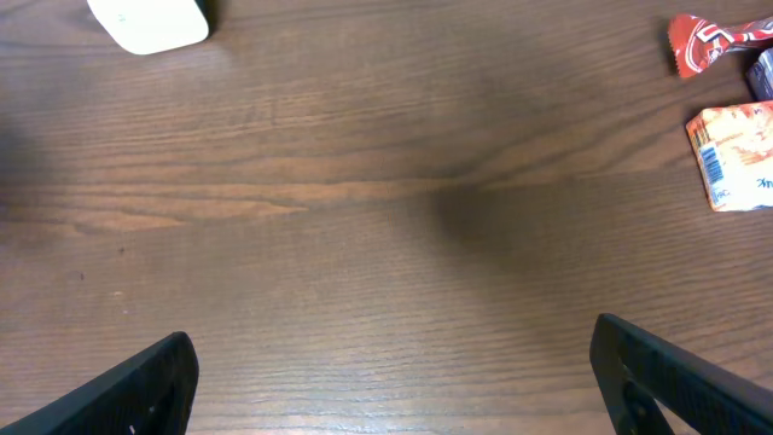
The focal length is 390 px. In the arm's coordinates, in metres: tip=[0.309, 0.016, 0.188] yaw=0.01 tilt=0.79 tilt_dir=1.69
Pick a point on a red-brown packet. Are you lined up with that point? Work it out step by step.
Red-brown packet: at (702, 40)
Where the gripper would land if it went straight down: (411, 360)
Error right in the picture ≈ 0.223 m
Error up in the picture ≈ 0.228 m
Picture right, in the arm's axes = (cos(yaw), sin(yaw)) = (cos(0.01), sin(0.01)) = (1.000, 0.010)
Picture up, in the arm's axes = (-sin(yaw), cos(yaw)) = (-0.010, 1.000)
Move = error right * picture right + error up * picture up = 0.223 * (1.000, 0.010) + 0.228 * (-0.010, 1.000) = (0.221, 0.230) m
Target = tip + move = (0.309, 0.016) + (0.221, 0.230) = (0.530, 0.246) m
Length of the move = sqrt(0.221^2 + 0.230^2) = 0.319 m
Lined up (within 0.02 m)? 0.319 >= 0.02, so no
